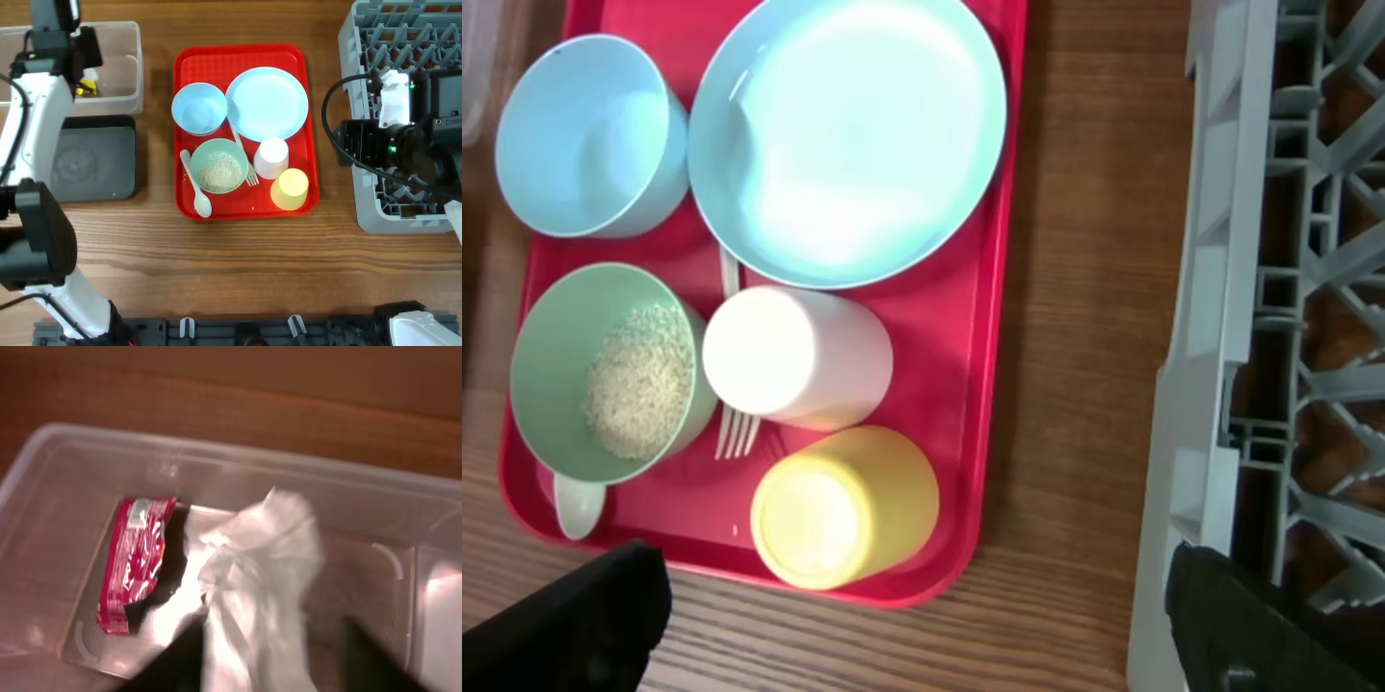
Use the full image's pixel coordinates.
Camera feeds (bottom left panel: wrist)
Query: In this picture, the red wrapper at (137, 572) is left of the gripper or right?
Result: left
